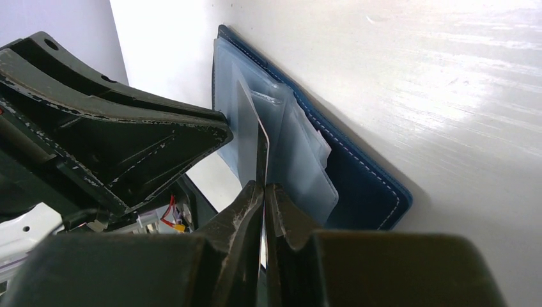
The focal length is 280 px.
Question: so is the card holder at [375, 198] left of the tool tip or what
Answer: nope

